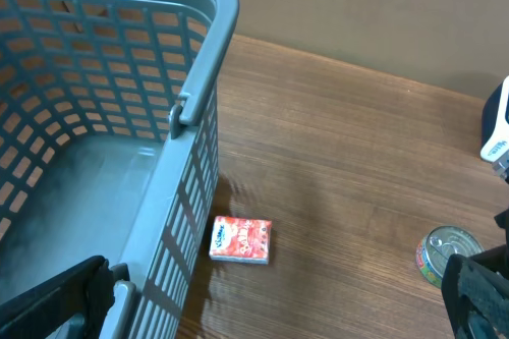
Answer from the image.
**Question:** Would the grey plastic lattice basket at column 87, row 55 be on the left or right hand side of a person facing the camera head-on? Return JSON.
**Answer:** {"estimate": "right"}

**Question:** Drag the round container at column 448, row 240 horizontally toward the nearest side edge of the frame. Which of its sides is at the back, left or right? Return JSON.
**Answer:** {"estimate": "left"}

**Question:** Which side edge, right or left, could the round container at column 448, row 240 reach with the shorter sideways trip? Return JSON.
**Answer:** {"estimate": "right"}

